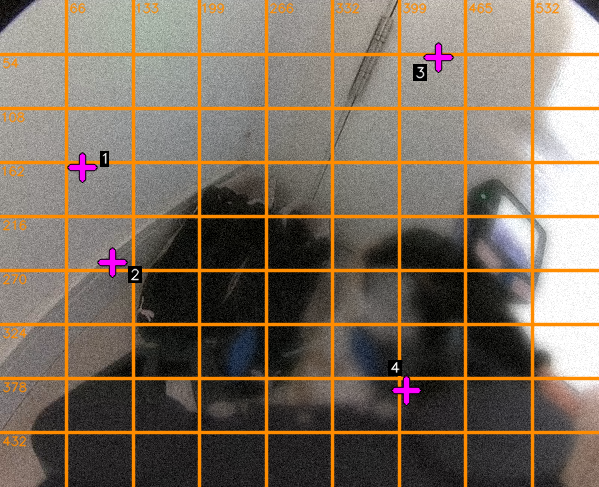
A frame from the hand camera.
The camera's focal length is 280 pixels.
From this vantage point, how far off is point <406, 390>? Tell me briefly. The camera is separated from point <406, 390> by 6.4 centimetres.
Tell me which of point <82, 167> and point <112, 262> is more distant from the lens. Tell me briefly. Comparing point <82, 167> with point <112, 262>, the object at greater depth is point <112, 262>.
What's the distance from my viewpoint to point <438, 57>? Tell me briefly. Looking through the camera, point <438, 57> is about 20.3 centimetres away.
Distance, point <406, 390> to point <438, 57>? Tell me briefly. distance from point <406, 390> to point <438, 57> is roughly 29.7 centimetres
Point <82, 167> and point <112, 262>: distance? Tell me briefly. The distance separating point <82, 167> and point <112, 262> is roughly 9.9 centimetres.
